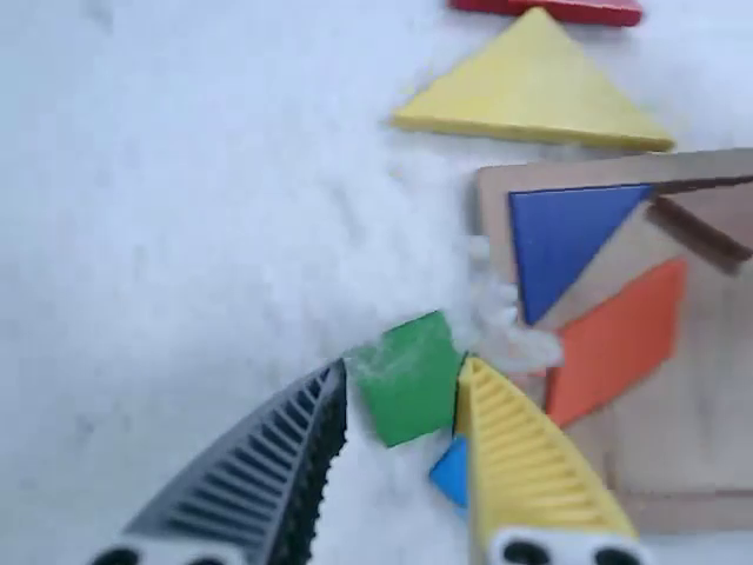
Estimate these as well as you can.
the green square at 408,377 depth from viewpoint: 6.7 inches
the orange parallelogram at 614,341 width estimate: 1.1 inches
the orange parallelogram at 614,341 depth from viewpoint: 6.8 inches
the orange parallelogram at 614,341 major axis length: 2.1 inches
